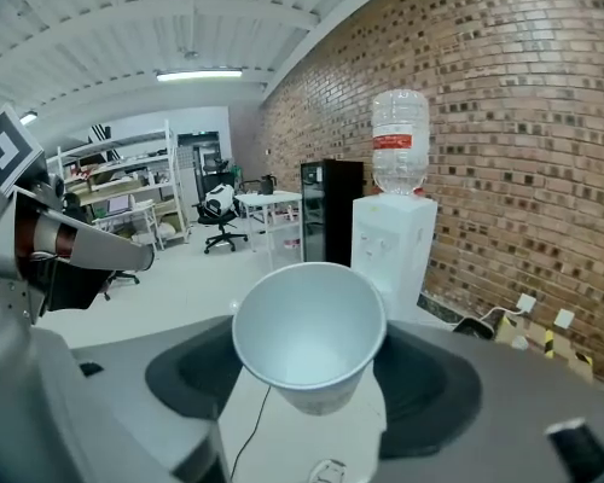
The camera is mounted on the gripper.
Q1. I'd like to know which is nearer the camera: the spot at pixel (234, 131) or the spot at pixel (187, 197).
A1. spot at pixel (187, 197)

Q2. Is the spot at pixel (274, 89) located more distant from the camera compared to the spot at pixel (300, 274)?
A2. yes

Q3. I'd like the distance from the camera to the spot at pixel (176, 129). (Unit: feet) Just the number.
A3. 12.0

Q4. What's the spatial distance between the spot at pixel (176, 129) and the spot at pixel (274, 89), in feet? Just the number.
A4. 10.1

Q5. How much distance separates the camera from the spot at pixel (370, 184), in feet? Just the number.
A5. 4.4

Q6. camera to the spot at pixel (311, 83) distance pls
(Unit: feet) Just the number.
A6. 5.2

